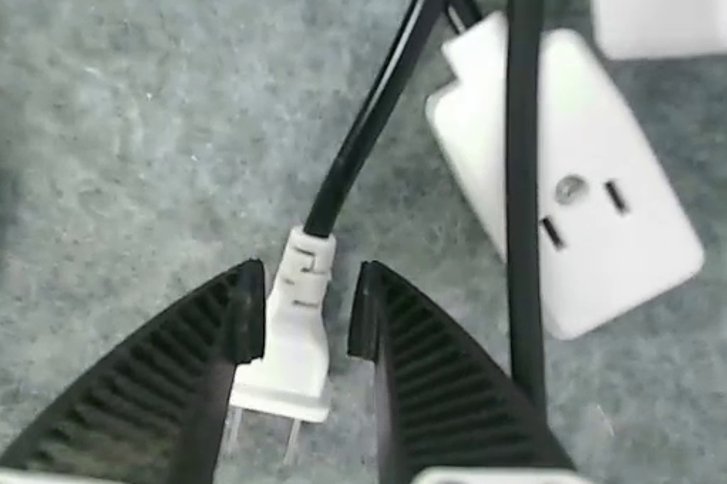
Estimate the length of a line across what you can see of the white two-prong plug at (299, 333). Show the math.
True size ~ 3.6 cm
Edge pixels: (276, 414), (327, 238)
Apparent size = sqrt((327 - 276)**2 + (414 - 238)**2) = 183 px
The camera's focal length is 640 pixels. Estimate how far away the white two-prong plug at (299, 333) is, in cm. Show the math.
Distance = focal length * true size / apparent size = 640 * 3.6 / 183 = 12.6 cm
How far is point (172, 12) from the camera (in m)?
0.12
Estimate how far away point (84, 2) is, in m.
0.12
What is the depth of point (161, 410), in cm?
8.8
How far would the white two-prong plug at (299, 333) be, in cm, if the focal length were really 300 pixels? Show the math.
Distance = focal length * true size / apparent size = 300 * 3.6 / 183 = 5.9 cm
